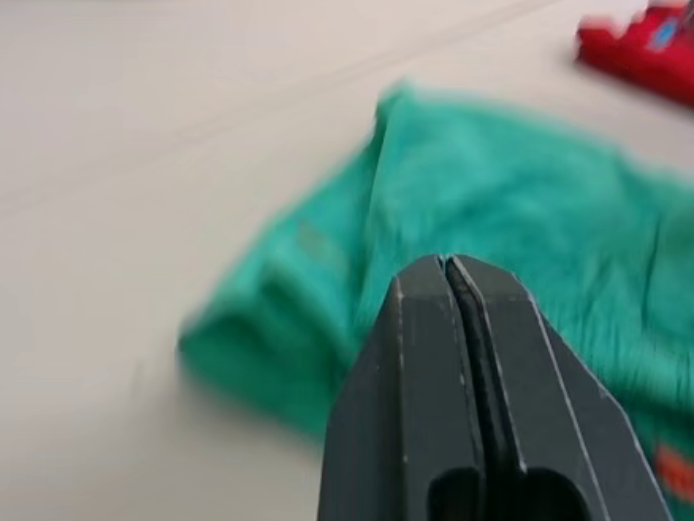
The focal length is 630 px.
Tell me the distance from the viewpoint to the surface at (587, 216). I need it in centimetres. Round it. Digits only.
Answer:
24
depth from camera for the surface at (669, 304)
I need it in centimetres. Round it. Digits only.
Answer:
20
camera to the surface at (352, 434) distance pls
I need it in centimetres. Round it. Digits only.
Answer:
6
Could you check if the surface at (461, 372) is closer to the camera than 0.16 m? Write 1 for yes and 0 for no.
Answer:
1
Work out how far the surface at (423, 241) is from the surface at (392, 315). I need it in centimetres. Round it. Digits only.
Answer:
15
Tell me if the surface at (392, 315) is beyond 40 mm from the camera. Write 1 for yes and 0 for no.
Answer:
1
